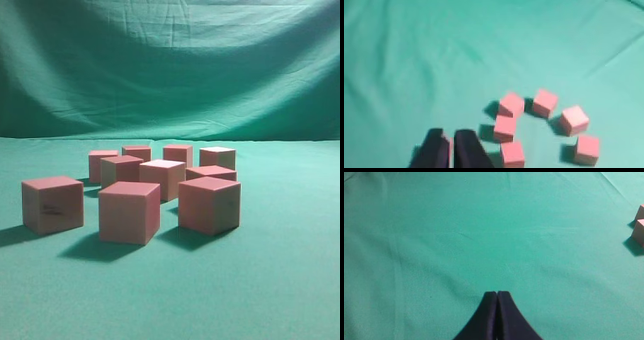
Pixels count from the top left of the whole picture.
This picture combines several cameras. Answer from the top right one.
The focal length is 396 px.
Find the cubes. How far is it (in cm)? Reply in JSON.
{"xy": [512, 154], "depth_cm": 56.3}
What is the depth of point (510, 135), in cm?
58.8
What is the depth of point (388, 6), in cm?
87.5
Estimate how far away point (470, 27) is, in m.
0.812
